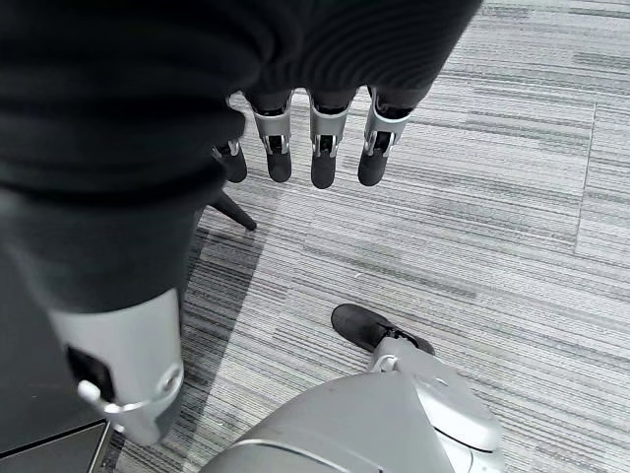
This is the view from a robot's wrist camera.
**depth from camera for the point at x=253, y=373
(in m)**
~0.594 meters

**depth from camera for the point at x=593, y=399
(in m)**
~0.459 meters

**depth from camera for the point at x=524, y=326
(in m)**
~0.505 meters

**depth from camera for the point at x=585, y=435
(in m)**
~0.451 meters

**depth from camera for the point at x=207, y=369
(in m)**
~0.618 meters

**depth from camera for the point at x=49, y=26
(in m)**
~0.038 meters

